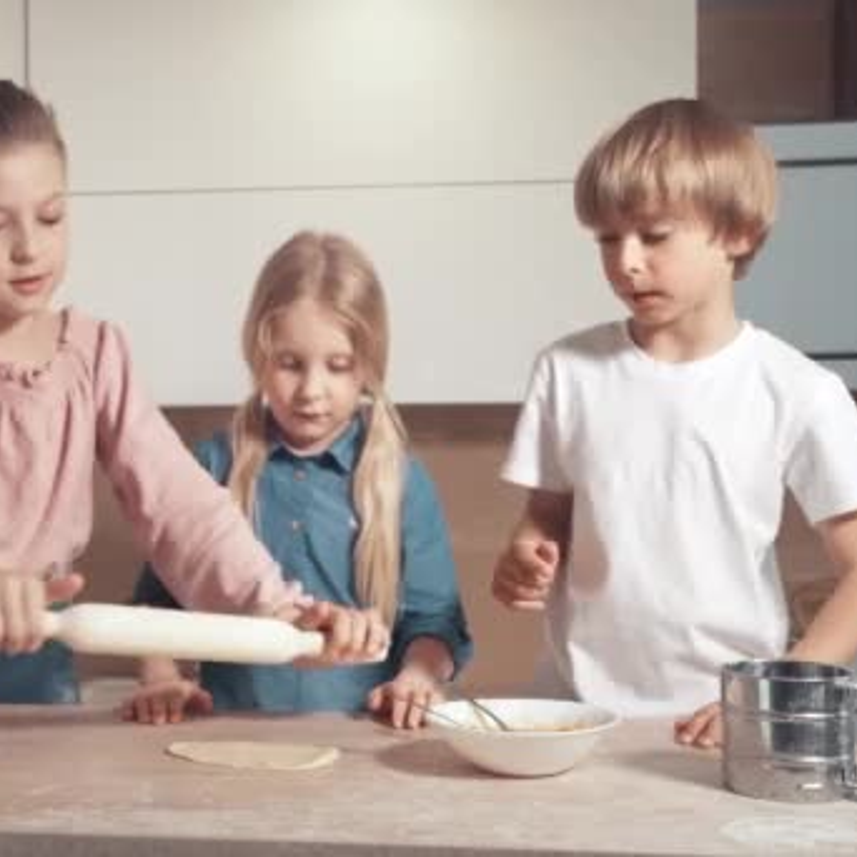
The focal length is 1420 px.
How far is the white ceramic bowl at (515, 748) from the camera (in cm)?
86.5
